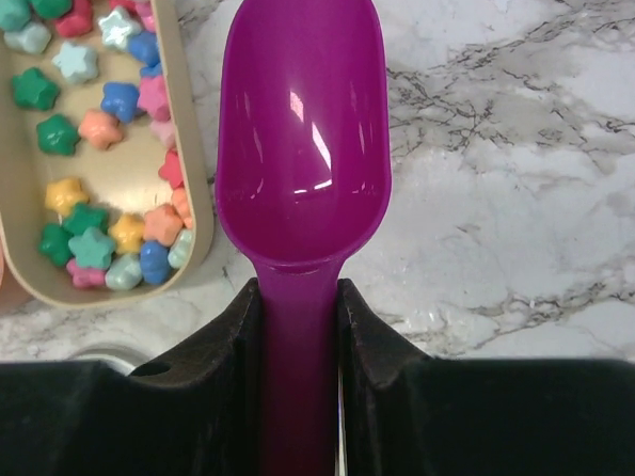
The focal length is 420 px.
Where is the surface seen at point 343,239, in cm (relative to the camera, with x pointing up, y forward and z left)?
(0.0, 13.0, -0.8)

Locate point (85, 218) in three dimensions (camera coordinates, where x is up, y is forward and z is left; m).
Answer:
(0.011, 0.233, 0.129)

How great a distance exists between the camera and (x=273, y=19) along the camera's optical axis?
0.519 ft

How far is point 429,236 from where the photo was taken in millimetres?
249

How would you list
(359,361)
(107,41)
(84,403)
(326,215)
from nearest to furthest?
(84,403)
(359,361)
(326,215)
(107,41)

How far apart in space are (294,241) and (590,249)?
0.672 feet

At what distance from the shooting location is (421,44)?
0.24 meters

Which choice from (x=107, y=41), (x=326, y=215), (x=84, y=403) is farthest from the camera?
(x=107, y=41)

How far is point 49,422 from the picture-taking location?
3.2 cm

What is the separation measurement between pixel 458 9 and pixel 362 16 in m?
0.12

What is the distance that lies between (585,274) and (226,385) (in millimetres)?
249

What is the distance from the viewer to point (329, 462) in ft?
0.38

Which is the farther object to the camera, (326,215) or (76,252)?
(76,252)

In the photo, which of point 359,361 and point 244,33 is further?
point 244,33

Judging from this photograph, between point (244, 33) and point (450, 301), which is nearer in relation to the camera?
point (244, 33)

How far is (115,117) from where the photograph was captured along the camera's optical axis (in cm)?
23.7

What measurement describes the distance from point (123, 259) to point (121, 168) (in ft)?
0.18

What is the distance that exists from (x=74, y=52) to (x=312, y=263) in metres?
0.20

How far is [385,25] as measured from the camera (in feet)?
0.79

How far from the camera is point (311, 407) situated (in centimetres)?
11.6

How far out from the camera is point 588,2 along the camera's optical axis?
23.6 centimetres

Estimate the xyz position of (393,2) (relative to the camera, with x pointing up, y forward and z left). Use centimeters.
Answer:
(13.7, 24.0, -4.4)

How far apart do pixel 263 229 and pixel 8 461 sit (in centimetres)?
10.9
